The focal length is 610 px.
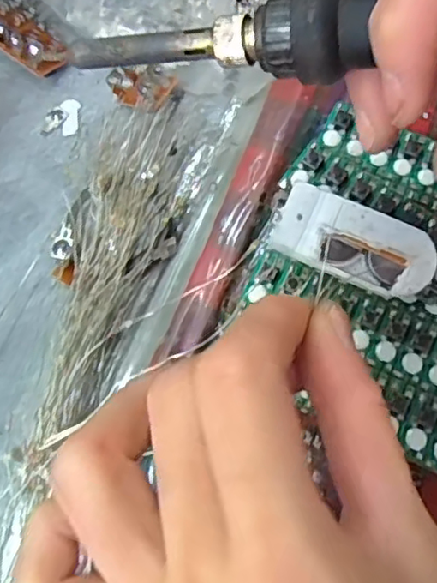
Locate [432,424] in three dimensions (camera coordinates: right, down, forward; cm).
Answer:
(7.0, 4.3, 19.7)

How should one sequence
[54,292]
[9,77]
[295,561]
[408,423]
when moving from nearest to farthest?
[295,561]
[408,423]
[54,292]
[9,77]

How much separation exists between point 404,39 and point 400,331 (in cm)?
11.2

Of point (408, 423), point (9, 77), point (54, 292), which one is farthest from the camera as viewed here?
point (9, 77)

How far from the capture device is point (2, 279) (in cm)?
24.6

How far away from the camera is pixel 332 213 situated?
0.190 m

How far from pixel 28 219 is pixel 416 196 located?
0.152 m

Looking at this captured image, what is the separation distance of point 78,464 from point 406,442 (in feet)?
0.373

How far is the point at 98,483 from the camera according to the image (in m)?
0.127

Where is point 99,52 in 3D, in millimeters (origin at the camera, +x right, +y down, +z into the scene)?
(-32, -64, 161)

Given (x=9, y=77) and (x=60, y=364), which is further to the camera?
(x=9, y=77)

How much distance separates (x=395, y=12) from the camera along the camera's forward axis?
0.115 meters

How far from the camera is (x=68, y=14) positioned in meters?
0.266

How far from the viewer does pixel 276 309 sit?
5.36 inches

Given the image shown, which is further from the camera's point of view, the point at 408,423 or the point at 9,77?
the point at 9,77

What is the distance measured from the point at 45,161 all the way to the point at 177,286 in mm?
80

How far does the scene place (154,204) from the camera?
233mm

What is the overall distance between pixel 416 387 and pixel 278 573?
0.375 ft

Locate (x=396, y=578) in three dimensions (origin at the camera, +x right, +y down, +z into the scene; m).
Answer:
(0.033, 0.053, 0.116)

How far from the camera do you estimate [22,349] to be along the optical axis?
23.9cm

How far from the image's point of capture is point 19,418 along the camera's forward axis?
233 millimetres

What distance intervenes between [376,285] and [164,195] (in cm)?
9.2
